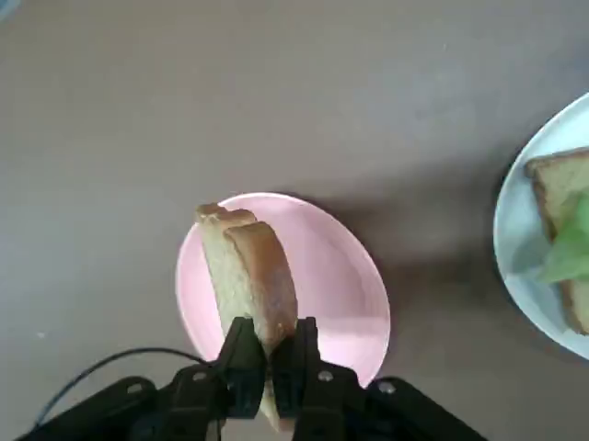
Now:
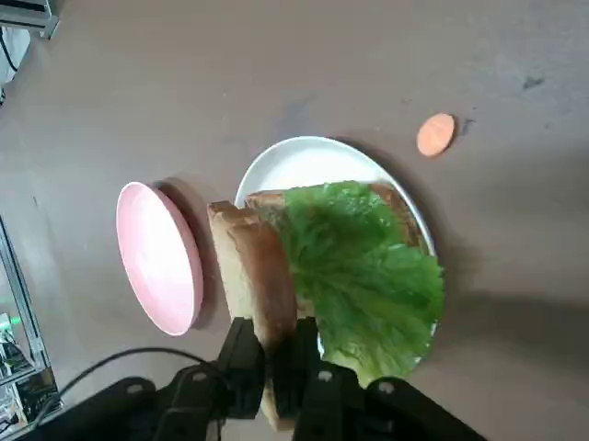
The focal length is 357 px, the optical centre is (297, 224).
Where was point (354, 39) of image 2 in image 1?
out of view
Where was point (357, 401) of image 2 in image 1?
on the gripper
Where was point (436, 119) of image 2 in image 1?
out of view
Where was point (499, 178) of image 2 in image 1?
out of view
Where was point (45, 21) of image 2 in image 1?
out of view
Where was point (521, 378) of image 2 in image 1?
out of view
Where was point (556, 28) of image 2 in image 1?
out of view
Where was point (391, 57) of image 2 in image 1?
out of view
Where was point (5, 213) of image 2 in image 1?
out of view
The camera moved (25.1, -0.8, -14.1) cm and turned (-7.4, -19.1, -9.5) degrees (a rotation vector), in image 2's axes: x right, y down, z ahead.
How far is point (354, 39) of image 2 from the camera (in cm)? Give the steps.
In image 1: out of view, so can't triangulate
Depth by eye: about 21.8 cm
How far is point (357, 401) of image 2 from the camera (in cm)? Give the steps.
In image 1: it moves with the camera, so can't triangulate
Depth by eye: about 9.7 cm
